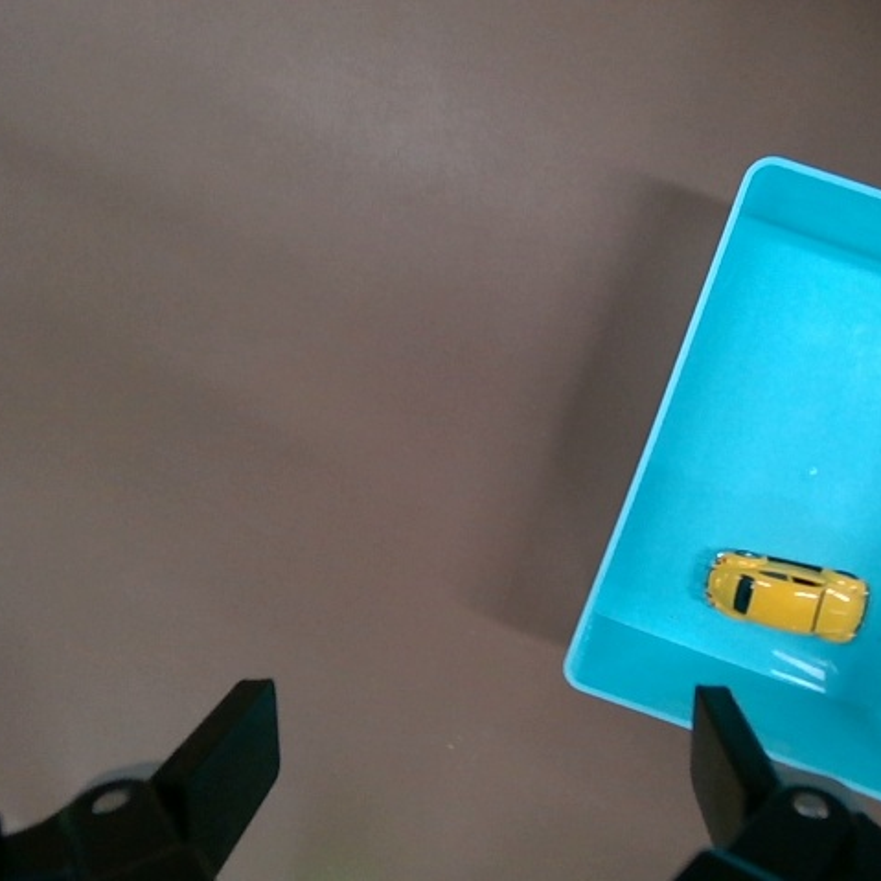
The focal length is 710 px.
How far past the fingertips, in the pointing direction, is the yellow beetle car at pixel (773, 591) (cm)? Answer in JSON.
=> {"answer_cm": 29.6}
The yellow beetle car at pixel (773, 591) — left of the gripper or not? Answer in JSON.
=> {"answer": false}
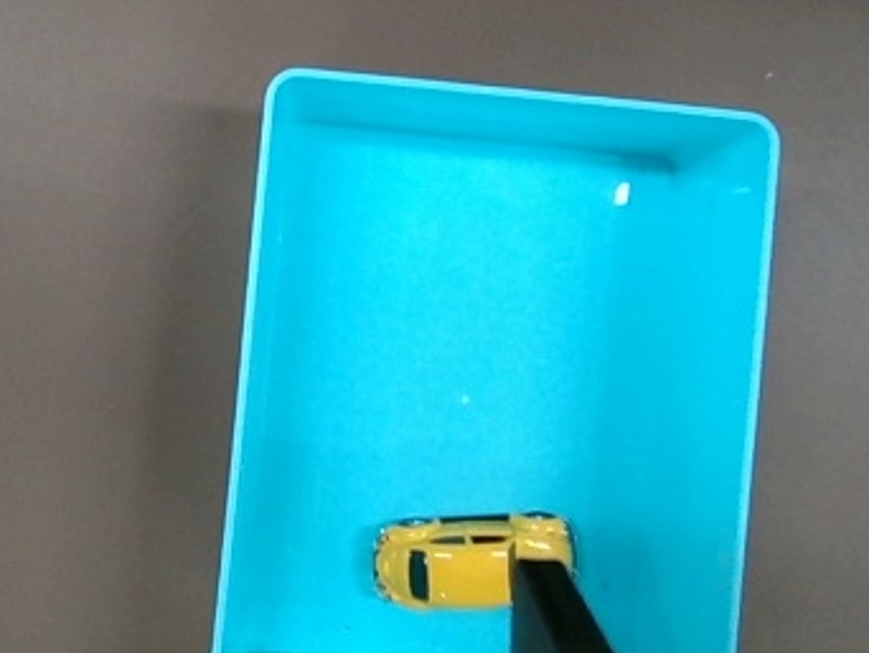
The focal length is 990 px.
How far past the fingertips, in the pointing direction, is the car at pixel (453, 560) (cm)? Answer in JSON.
=> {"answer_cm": 33.3}
The car at pixel (453, 560) — left of the gripper or not? Answer in JSON.
=> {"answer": false}
